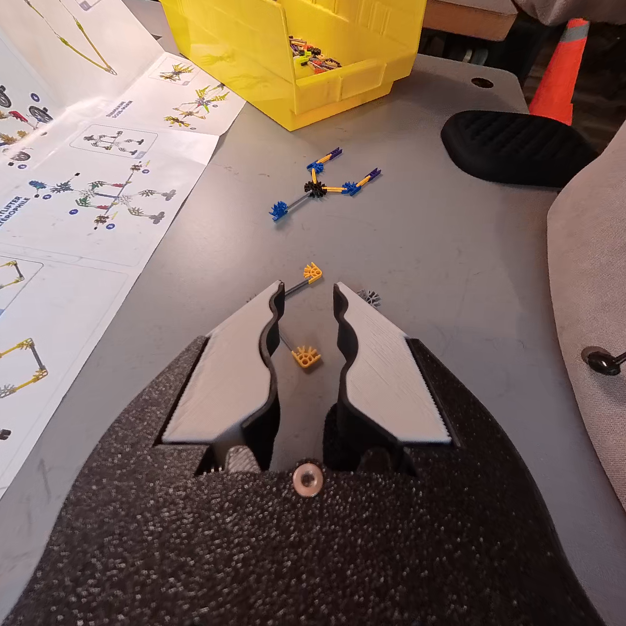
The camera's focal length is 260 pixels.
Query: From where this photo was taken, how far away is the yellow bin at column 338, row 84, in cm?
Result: 28.8 cm
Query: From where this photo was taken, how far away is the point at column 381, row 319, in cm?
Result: 10.5 cm
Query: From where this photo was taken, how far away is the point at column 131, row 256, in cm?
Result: 20.8 cm
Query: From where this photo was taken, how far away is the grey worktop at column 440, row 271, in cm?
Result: 22.6 cm
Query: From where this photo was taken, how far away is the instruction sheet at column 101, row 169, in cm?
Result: 25.5 cm
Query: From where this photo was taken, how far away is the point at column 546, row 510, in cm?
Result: 5.2 cm
